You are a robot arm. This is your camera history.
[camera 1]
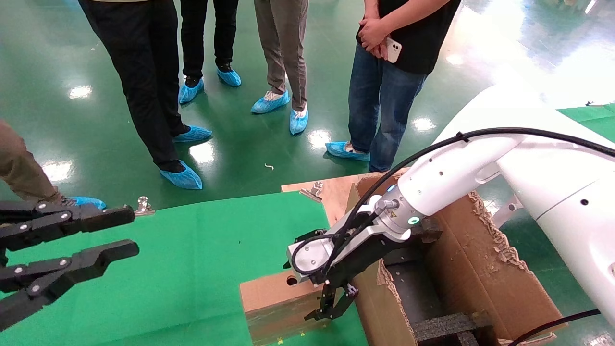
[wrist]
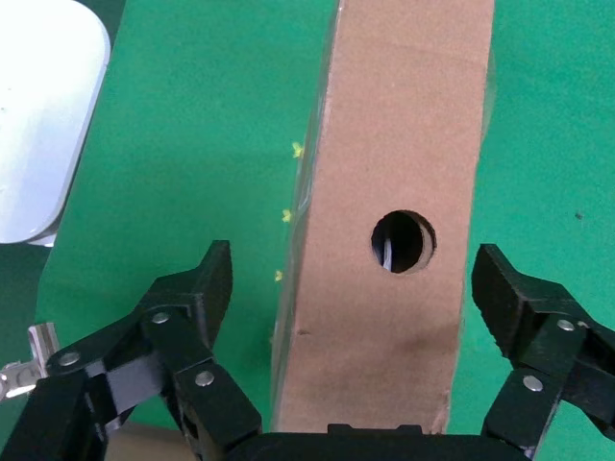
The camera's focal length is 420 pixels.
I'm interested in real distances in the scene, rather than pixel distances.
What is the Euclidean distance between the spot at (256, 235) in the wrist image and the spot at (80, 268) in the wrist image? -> Just about 16.1 cm.
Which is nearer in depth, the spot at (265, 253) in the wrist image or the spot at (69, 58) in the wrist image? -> I'd say the spot at (265, 253) in the wrist image.
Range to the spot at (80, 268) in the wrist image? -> Its depth is about 38.6 cm.
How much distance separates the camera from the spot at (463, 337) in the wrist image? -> It's about 37.2 cm away.
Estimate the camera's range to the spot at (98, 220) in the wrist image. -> Roughly 38.8 cm.
